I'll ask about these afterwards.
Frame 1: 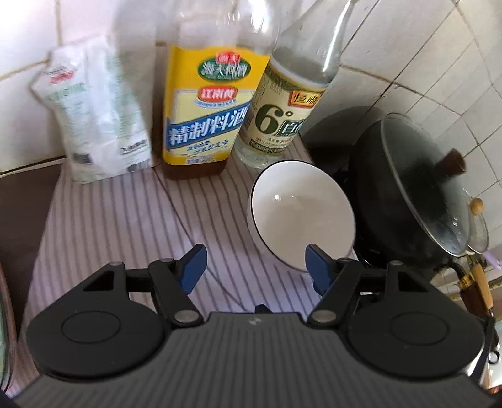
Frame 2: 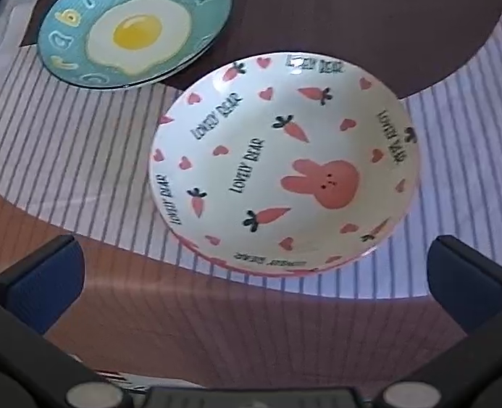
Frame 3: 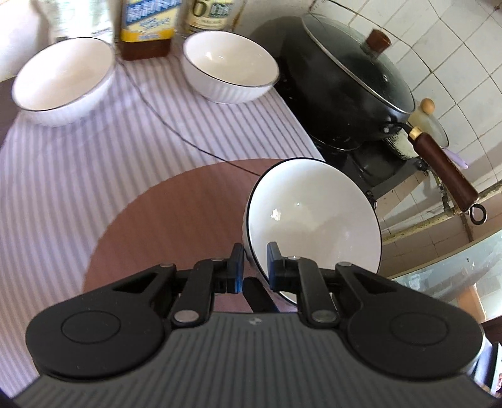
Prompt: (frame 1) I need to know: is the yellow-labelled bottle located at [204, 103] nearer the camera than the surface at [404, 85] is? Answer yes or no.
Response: Yes.

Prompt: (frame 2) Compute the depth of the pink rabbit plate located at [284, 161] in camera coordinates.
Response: 417 mm.

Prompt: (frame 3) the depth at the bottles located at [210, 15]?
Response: 243 mm.

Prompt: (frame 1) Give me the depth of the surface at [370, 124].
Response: 424 mm.

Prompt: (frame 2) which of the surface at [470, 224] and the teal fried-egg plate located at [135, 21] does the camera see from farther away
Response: The teal fried-egg plate located at [135, 21].

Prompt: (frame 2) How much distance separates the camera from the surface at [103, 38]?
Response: 515 mm.

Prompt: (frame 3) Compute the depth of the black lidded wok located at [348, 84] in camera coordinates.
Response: 265 mm.

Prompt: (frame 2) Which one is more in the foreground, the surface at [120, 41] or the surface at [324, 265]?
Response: The surface at [324, 265].

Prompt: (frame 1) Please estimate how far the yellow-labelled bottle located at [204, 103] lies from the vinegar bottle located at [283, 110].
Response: 79 mm.

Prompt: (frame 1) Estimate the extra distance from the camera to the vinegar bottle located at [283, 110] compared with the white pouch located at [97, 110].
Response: 50 mm.

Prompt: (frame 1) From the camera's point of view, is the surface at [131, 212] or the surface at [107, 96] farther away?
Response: The surface at [131, 212].

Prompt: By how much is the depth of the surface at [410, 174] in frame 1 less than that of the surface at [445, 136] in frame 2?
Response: 176 mm.

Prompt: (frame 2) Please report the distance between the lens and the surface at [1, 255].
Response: 409 mm.

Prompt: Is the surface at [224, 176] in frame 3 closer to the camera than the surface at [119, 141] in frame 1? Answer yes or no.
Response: No.

